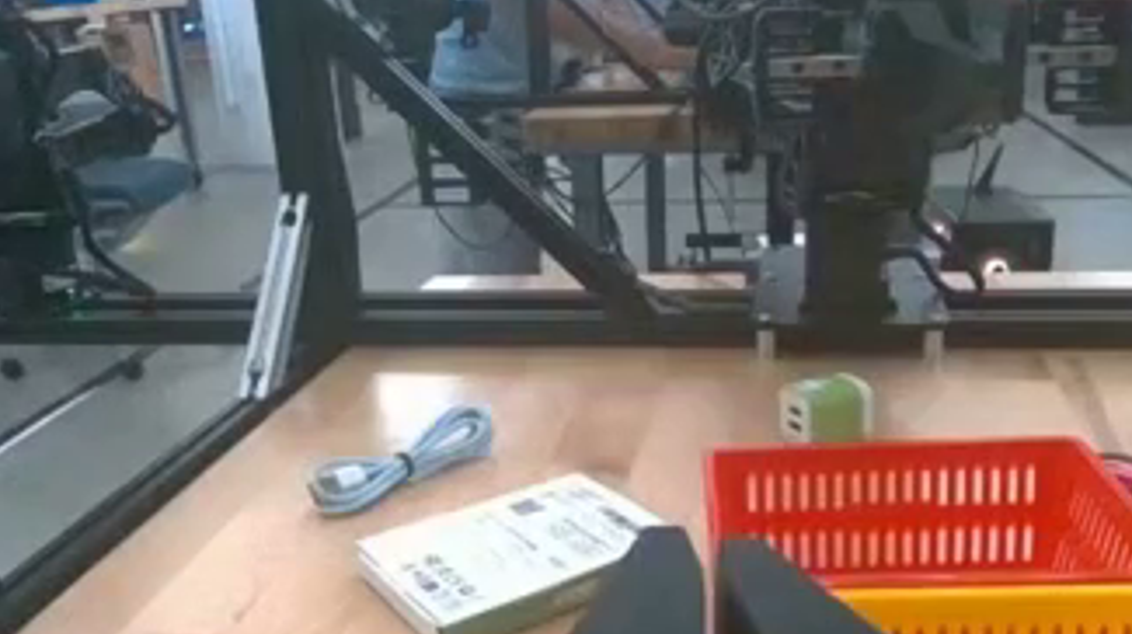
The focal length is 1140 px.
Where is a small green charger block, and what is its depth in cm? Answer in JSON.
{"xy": [827, 409], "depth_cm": 58.9}
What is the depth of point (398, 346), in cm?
80.2
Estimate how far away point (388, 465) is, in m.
0.578
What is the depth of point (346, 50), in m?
0.745
